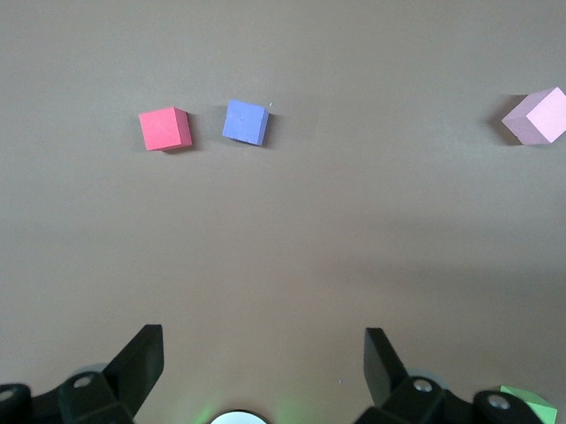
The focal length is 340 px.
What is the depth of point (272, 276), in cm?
64.4
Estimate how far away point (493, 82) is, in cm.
57.2
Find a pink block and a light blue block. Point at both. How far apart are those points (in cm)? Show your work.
Pink block: pixel (165, 132), depth ≈ 55.3 cm
Light blue block: pixel (246, 119), depth ≈ 54.1 cm
Difference in the image plane ≈ 13.3 cm
Depth difference = 55.3 - 54.1 = 1.2 cm
Straight-line distance = sqrt(difference in the image plane^2 + depth difference^2) = sqrt(13.3^2 + 1.2^2) = 13.4 cm
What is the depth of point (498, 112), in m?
0.580
